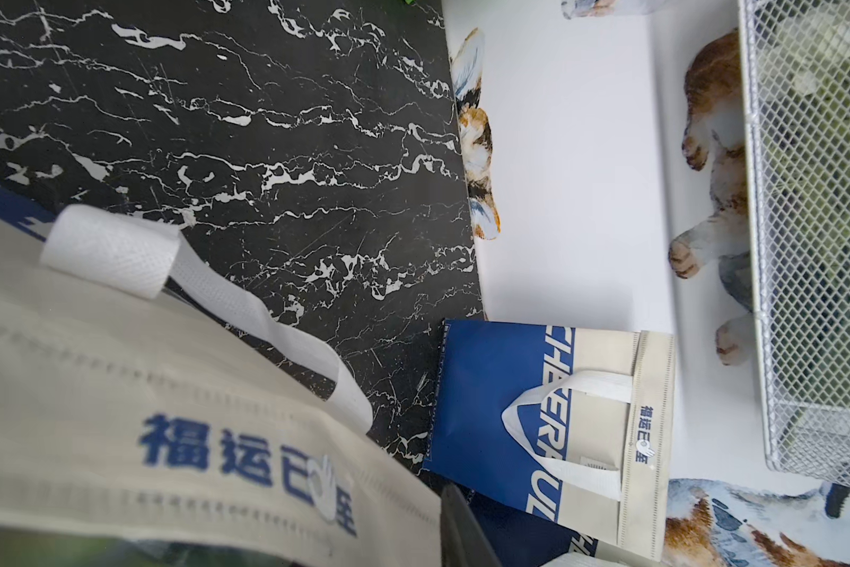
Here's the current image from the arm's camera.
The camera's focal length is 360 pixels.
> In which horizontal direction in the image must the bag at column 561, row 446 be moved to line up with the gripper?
left
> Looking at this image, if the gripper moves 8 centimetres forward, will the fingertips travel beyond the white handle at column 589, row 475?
nope
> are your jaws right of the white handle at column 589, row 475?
nope
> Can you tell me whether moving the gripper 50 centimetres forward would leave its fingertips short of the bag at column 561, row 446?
nope
